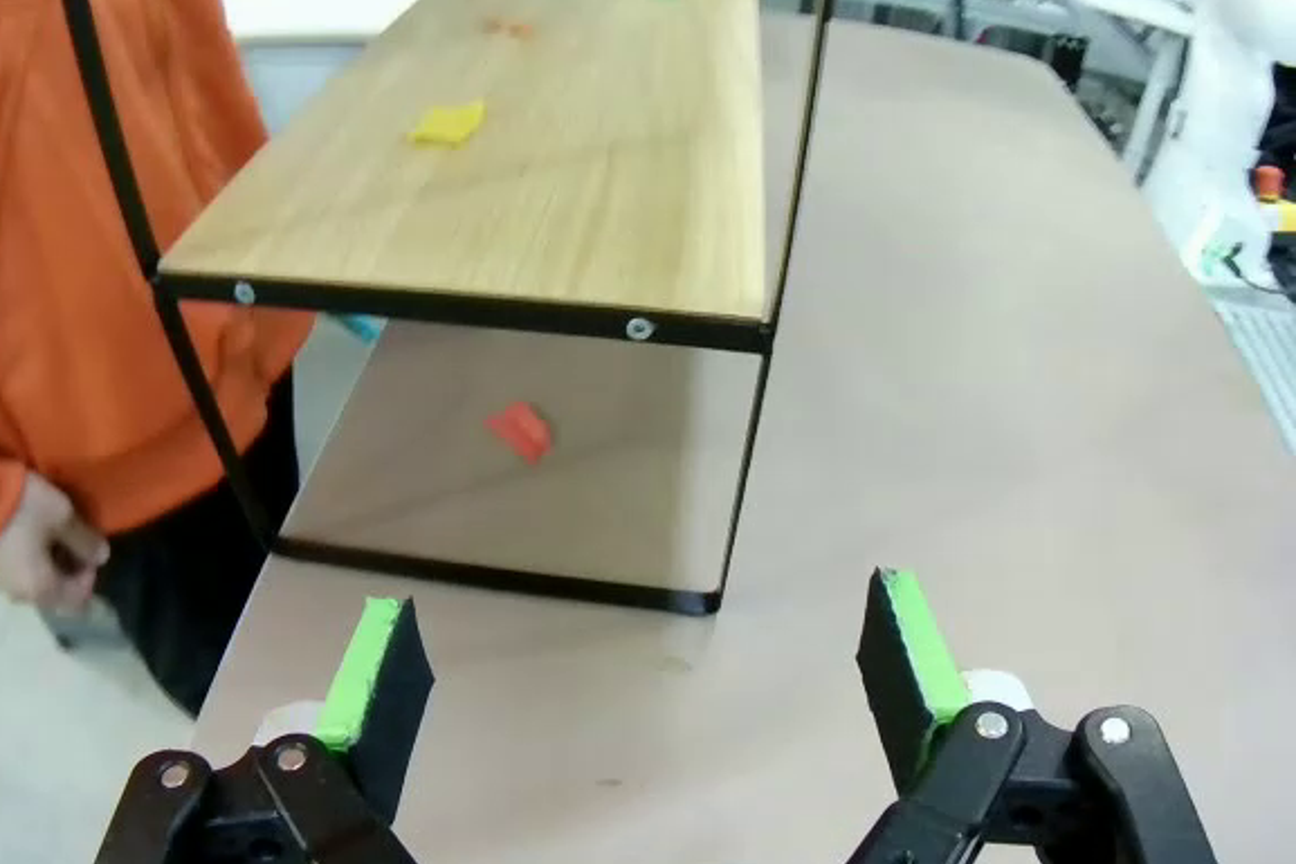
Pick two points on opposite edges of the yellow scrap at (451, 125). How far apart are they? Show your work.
True span ≈ 2.8 cm
Endpoints: (413, 131), (482, 122)
Span in the image = √((482 - 413)² + (131 - 122)²) = 70 px
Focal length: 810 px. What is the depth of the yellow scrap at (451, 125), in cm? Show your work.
Distance = focal length · true span / span in the image = 810 · 2.8 / 70 = 32.4 cm
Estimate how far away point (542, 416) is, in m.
0.424
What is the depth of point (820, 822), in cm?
26.7
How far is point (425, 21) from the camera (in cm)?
40.4
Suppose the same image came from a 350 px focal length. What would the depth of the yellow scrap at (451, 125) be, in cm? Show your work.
Distance = focal length · true span / span in the image = 350 · 2.8 / 70 = 14.0 cm
